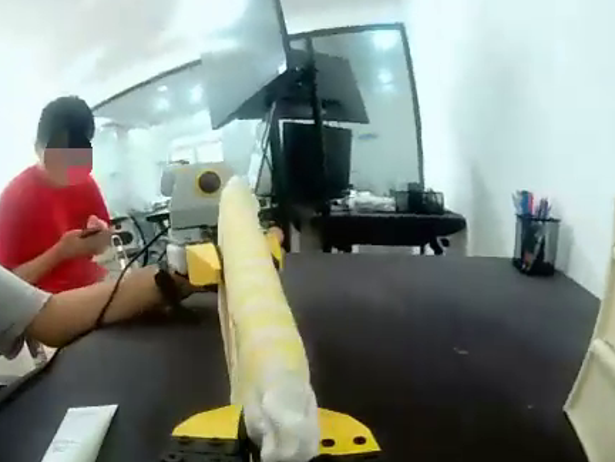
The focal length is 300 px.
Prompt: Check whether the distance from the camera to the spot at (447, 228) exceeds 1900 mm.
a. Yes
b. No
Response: b.

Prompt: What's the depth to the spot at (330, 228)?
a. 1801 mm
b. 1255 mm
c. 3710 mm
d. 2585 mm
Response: b.

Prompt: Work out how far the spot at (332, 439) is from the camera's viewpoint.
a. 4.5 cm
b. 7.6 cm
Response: b.

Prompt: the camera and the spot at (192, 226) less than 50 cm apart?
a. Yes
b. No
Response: a.

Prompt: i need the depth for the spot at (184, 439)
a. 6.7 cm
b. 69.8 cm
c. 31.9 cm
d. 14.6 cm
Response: a.

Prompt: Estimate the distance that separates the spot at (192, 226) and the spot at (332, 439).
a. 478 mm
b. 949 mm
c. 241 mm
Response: c.

